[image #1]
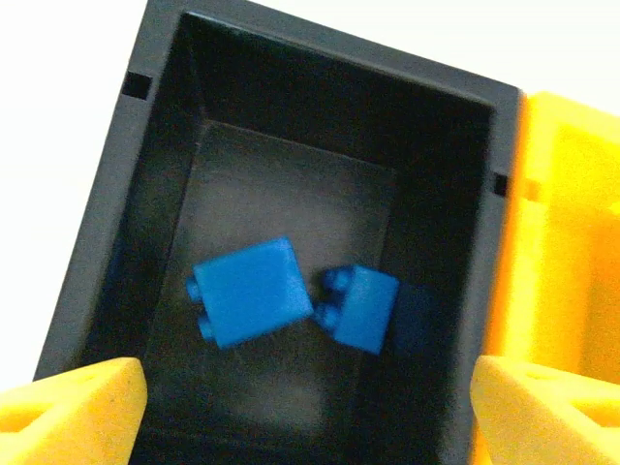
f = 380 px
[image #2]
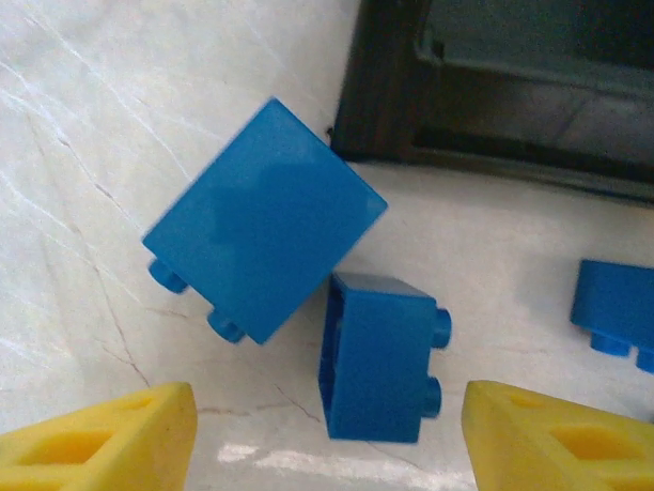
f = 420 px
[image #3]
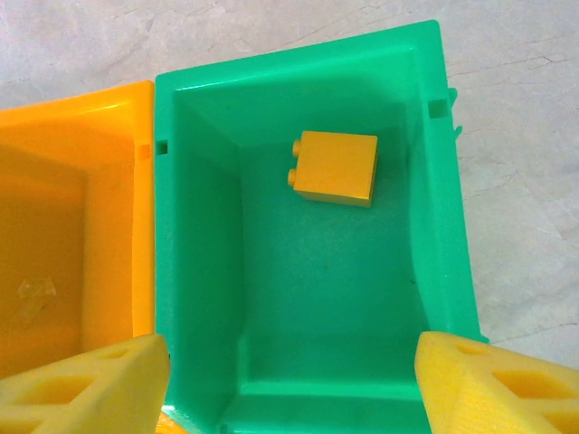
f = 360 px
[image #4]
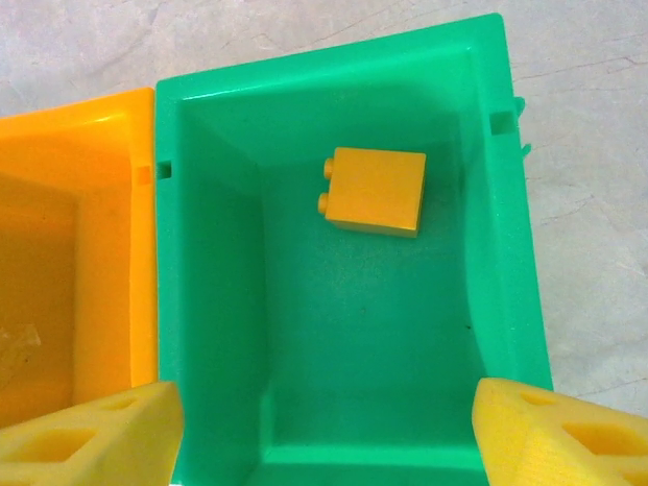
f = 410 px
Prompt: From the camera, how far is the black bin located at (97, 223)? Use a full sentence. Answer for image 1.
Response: The depth at the black bin located at (97, 223) is 3.8 inches.

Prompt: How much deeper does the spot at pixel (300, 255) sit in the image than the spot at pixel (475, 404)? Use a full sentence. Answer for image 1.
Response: The distance from the camera to the spot at pixel (300, 255) exceeds that to the spot at pixel (475, 404) by 3.5 inches.

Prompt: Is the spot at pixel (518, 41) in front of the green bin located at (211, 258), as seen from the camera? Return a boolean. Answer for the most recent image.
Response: false

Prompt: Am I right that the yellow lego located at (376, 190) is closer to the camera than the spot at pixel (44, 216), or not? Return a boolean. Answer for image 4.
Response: true

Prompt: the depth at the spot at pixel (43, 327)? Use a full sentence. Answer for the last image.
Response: The spot at pixel (43, 327) has a depth from the camera of 8.5 inches.

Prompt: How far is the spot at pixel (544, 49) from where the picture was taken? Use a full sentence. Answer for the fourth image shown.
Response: From where the picture was taken, the spot at pixel (544, 49) is about 7.6 inches away.

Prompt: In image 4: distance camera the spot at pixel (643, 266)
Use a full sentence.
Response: Relative to the camera, the spot at pixel (643, 266) sits at a depth of 6.9 inches.

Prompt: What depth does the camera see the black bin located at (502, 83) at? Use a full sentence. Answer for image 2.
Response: Along the camera's viewing axis, the black bin located at (502, 83) is 3.1 inches out.

